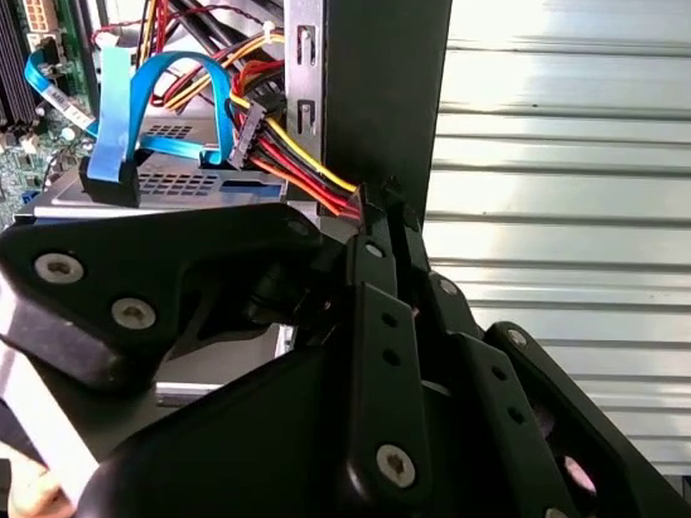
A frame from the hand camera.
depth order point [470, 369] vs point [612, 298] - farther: point [612, 298]
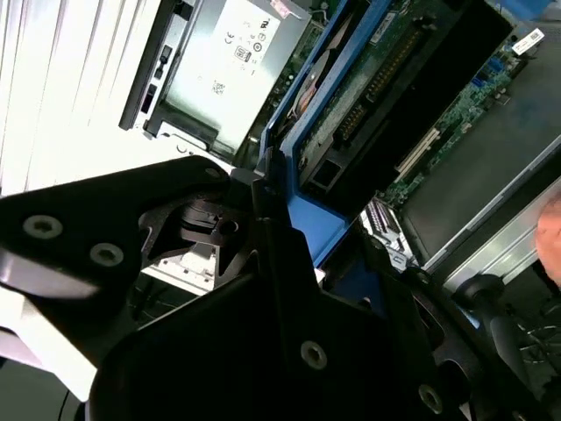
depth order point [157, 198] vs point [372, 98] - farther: point [372, 98]
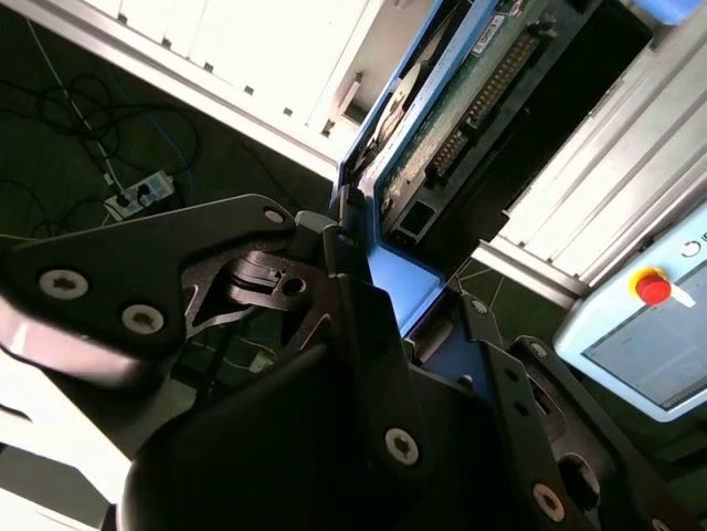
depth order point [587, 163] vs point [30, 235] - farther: point [30, 235]
